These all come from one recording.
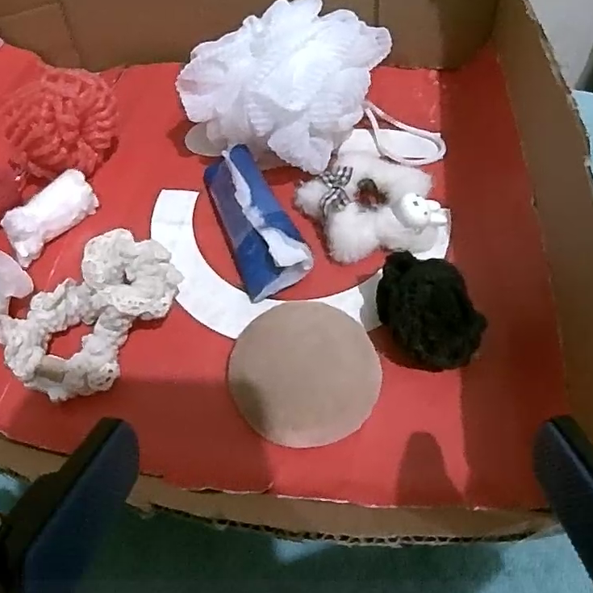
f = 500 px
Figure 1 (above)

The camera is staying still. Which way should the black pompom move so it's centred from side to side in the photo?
left
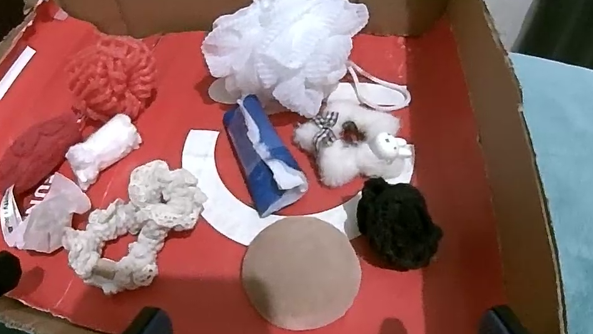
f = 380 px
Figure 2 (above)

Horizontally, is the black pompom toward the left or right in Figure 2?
right
